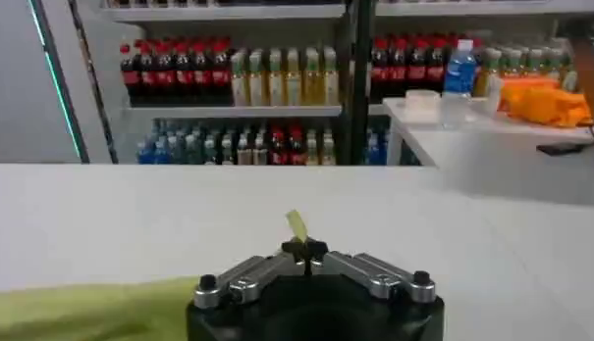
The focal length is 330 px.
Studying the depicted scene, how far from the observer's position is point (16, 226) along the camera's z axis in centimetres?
44.5

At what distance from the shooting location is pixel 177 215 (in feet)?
1.532

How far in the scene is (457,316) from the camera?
0.975 ft

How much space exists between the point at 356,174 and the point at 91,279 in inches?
16.43

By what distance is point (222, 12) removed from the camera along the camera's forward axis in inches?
45.93

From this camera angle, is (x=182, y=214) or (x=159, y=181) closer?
(x=182, y=214)

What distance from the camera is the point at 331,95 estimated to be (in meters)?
1.278

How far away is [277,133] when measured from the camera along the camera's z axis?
4.492 feet

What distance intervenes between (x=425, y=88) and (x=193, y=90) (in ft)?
2.998

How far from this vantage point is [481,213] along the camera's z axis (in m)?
0.456

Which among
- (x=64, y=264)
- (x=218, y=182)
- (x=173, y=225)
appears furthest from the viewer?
(x=218, y=182)

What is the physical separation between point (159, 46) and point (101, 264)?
43.75 inches

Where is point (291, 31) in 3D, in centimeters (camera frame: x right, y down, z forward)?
(-2.7, -63.2, 149.7)

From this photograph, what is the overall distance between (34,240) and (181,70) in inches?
38.61

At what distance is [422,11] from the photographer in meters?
1.167

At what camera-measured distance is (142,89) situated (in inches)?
51.50

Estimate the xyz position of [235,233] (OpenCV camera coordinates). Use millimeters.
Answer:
(-81, 82, 421)

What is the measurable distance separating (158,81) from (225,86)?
26.1 cm

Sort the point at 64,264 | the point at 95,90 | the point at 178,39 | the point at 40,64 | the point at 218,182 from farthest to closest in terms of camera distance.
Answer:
the point at 40,64 > the point at 178,39 > the point at 95,90 > the point at 218,182 > the point at 64,264

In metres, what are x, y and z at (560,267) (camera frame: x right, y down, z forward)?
(0.290, 0.108, 0.353)

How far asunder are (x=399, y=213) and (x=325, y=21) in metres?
1.254

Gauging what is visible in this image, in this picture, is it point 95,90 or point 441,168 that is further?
point 95,90
